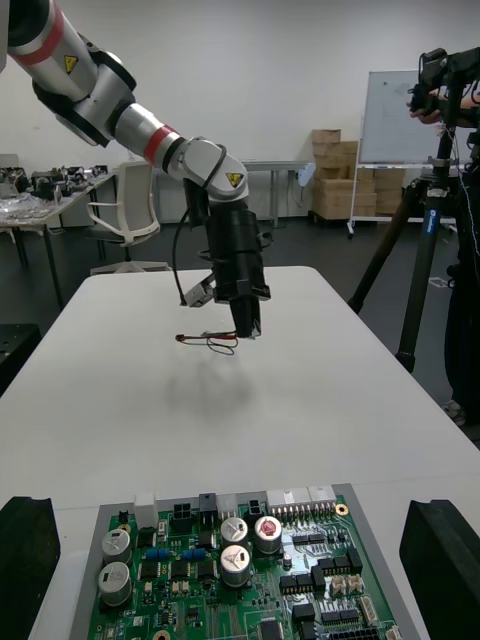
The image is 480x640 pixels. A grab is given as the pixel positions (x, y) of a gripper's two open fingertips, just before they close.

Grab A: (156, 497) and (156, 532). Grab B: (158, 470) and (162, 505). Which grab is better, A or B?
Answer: A

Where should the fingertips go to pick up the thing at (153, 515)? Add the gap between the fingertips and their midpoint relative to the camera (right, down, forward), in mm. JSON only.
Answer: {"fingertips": [[114, 551], [176, 488]], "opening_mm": 59, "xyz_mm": [-60, 137, 272]}

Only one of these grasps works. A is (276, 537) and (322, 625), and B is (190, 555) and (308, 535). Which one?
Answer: B

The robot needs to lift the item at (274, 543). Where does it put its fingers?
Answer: [[227, 515], [262, 592]]

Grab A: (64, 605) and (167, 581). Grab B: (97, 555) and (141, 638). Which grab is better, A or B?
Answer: A

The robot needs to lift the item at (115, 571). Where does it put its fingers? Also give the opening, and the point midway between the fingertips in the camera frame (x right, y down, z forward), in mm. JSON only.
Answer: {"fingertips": [[84, 595], [150, 589]], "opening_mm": 39, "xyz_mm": [-69, 161, 230]}

